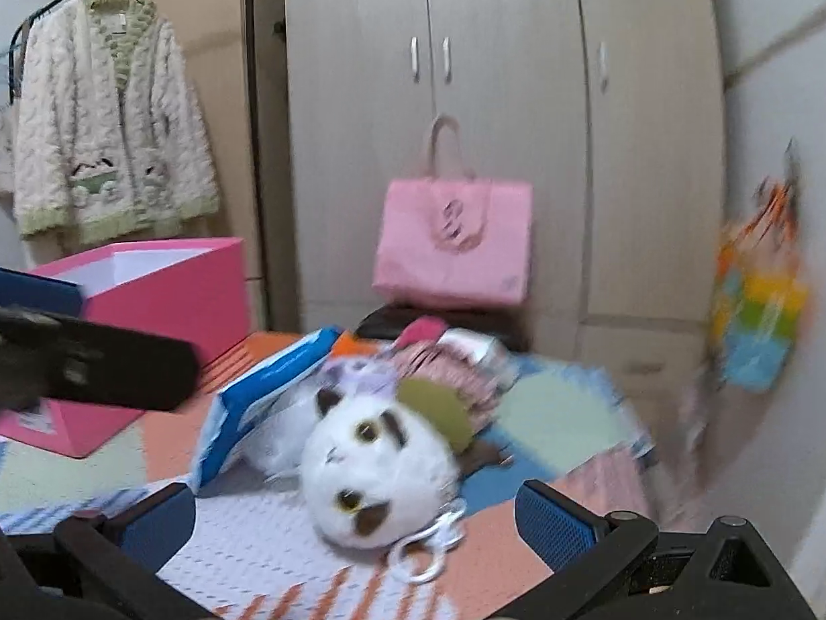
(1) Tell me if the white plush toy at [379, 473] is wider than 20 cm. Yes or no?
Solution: No.
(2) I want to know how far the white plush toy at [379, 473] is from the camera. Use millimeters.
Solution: About 216 mm.
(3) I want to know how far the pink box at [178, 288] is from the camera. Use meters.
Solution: About 0.43 m.
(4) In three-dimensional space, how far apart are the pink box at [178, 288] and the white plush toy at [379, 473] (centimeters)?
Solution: About 29 cm.
